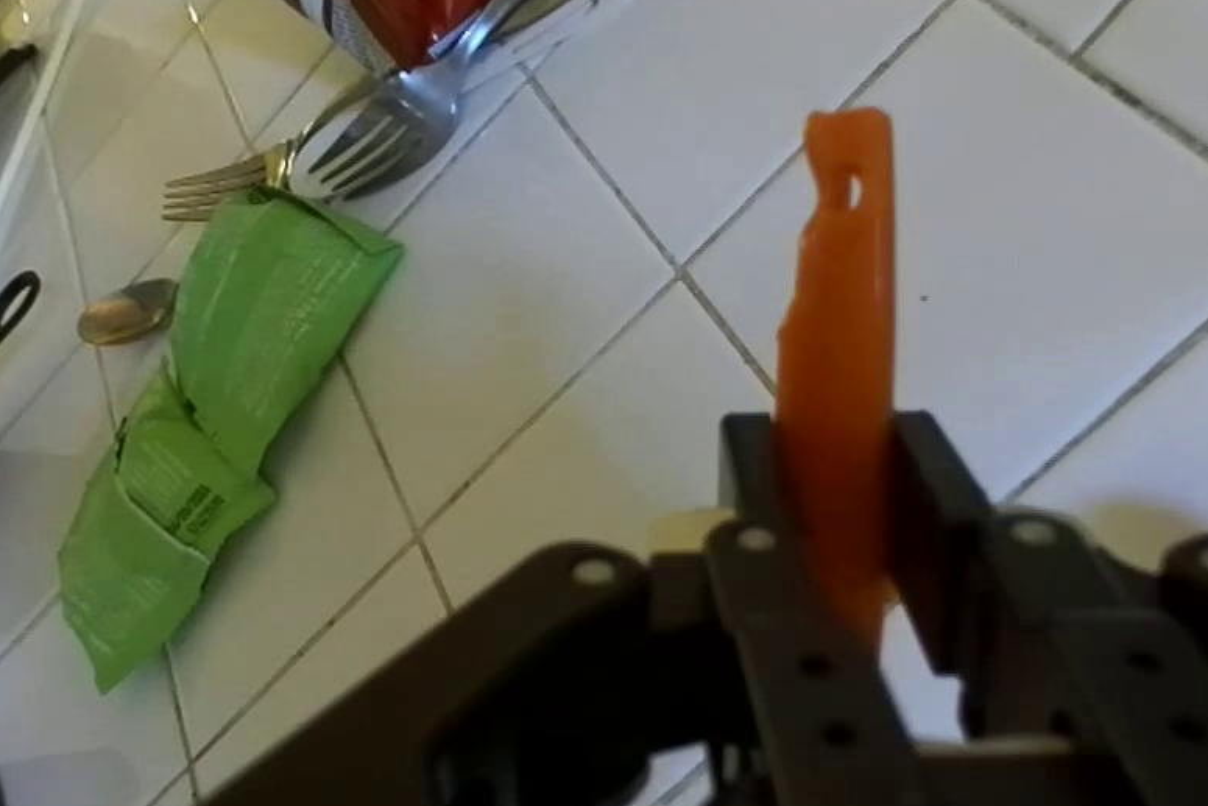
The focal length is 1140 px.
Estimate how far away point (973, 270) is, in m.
0.268
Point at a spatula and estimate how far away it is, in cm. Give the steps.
Pixel: (847, 289)
Edges: (777, 377), (894, 378)
Span in the image = √((894 − 777)² + (378 − 377)²) = 117 px
True span ≈ 1.6 cm
Distance from the camera = focal length × true span ÷ span in the image = 1140 × 1.6 ÷ 117 = 15.6 cm
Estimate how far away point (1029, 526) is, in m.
0.128
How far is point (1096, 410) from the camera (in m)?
0.240
